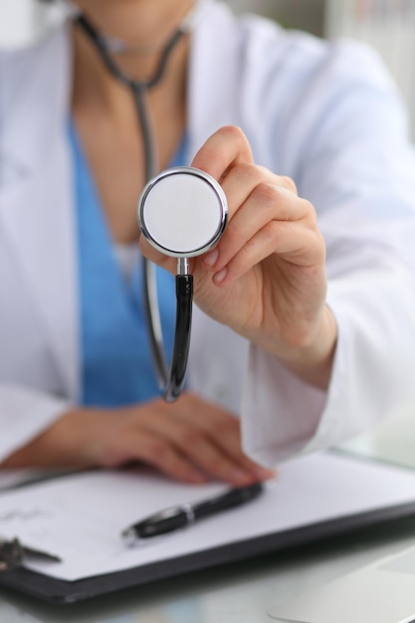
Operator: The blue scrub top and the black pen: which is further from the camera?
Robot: The blue scrub top
